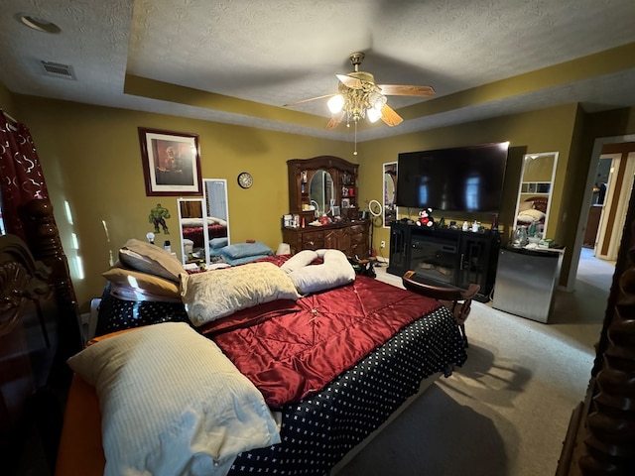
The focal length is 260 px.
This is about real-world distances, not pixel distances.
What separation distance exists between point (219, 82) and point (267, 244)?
2316mm

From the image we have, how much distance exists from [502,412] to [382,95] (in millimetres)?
2609

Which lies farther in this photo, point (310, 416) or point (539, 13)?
point (539, 13)

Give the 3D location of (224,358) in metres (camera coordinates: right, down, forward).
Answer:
(-0.38, 0.49, 1.06)

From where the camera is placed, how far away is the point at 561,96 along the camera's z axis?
8.94 ft

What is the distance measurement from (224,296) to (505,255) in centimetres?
322

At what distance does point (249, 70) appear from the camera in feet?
8.50

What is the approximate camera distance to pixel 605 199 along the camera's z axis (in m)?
5.43

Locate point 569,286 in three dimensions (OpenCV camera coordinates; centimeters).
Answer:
(360, 69, 369)

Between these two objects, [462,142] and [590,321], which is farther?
[462,142]

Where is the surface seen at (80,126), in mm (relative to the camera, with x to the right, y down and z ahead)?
(-2521, -1189, 2748)

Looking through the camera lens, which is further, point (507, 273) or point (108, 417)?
point (507, 273)

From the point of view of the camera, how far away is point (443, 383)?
2057mm

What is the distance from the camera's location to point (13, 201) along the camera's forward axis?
1755mm

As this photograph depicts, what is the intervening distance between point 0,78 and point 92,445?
10.0 feet

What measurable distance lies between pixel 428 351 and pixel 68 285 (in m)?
2.21

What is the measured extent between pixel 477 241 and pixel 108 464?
394 centimetres

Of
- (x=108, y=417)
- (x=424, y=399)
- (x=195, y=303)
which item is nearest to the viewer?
(x=108, y=417)

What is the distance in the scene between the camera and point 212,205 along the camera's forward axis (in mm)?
3650

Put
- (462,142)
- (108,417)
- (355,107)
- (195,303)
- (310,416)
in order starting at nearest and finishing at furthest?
(108,417) → (310,416) → (195,303) → (355,107) → (462,142)

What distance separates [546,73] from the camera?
8.30 feet

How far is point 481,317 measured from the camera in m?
3.04

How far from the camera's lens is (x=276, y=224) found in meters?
4.33
